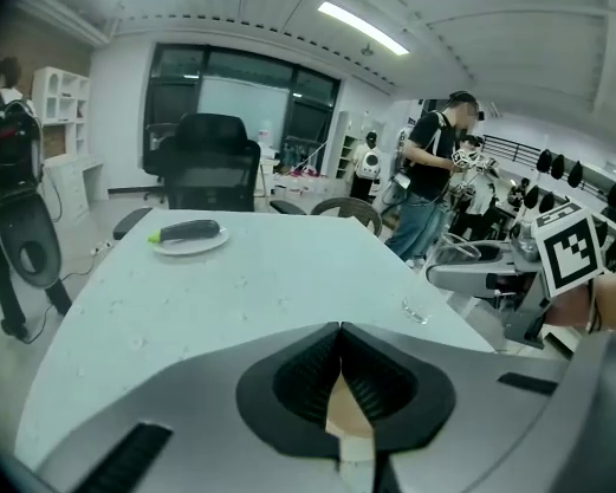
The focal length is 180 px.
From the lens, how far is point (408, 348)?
0.230ft

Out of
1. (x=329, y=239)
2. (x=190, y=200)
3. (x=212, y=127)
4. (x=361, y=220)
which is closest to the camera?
(x=329, y=239)

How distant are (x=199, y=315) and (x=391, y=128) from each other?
4583 mm

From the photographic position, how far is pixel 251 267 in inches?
13.96

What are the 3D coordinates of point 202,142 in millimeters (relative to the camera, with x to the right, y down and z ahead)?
(-518, -482, 733)

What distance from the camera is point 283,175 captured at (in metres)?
3.148

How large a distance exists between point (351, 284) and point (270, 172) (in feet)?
9.939

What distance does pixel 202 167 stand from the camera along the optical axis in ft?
2.576

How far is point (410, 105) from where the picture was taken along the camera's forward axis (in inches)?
120.72

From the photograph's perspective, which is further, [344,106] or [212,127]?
[344,106]

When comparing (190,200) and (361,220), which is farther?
(361,220)

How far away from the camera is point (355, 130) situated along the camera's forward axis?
9.091ft

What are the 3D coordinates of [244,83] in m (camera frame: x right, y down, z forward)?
(-1.254, -2.848, 2.440)

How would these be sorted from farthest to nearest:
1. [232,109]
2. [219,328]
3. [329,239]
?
1. [232,109]
2. [329,239]
3. [219,328]

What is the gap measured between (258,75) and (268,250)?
3.772 metres

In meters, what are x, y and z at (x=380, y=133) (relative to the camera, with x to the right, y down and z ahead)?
(1.350, -2.223, 2.895)

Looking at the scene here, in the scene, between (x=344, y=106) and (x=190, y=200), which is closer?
(x=190, y=200)

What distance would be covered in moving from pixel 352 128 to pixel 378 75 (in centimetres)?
142.6

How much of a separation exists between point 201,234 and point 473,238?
2612 millimetres

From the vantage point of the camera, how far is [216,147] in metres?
0.774

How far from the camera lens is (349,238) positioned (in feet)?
1.748

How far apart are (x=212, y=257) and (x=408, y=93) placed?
4.380 meters

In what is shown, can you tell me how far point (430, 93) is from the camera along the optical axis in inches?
83.96
